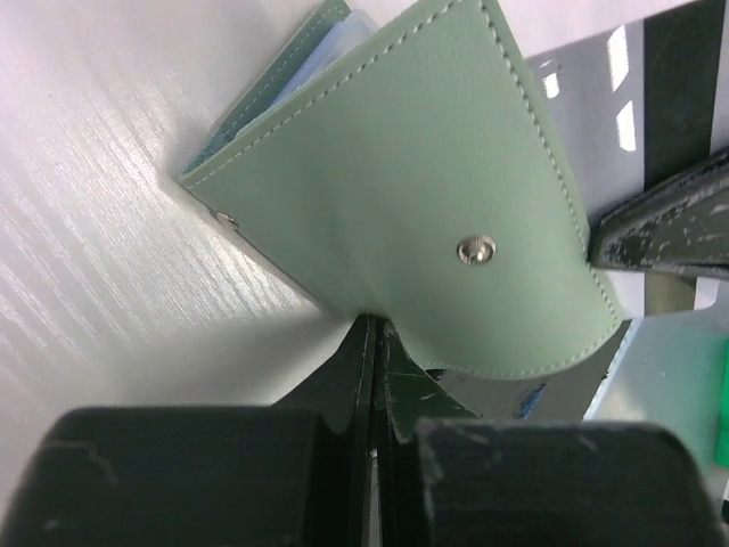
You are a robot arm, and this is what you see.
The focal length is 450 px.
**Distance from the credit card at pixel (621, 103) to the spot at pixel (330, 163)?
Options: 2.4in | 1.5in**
2.4in

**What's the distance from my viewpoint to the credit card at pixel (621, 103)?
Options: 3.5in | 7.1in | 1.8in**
3.5in

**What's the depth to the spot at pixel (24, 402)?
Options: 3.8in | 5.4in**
3.8in

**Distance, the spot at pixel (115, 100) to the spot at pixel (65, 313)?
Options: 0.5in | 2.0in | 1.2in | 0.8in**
2.0in

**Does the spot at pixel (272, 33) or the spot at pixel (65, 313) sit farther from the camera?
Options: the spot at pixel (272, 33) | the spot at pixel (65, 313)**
the spot at pixel (272, 33)

